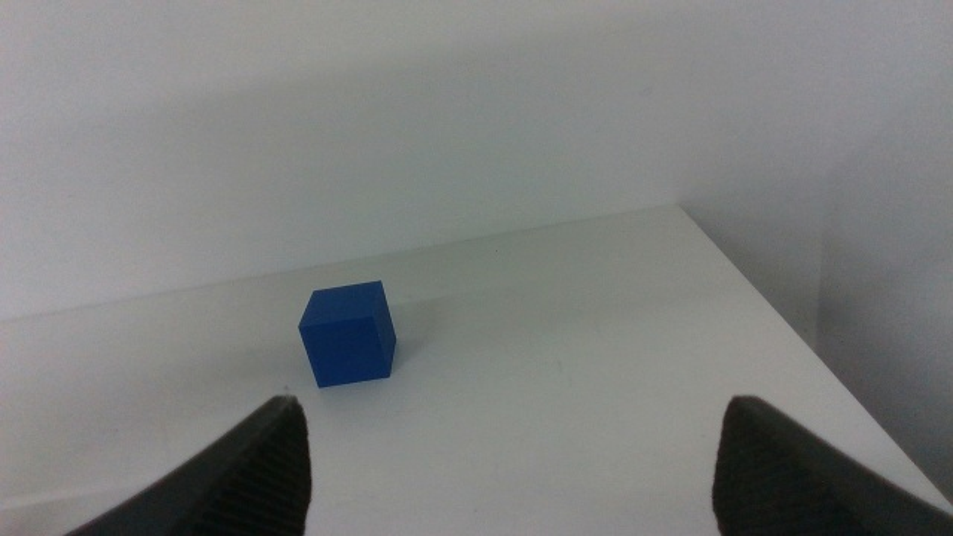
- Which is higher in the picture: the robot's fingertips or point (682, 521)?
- the robot's fingertips
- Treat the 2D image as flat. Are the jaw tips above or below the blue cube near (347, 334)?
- below
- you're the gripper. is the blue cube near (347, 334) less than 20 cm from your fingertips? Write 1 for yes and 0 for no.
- 0
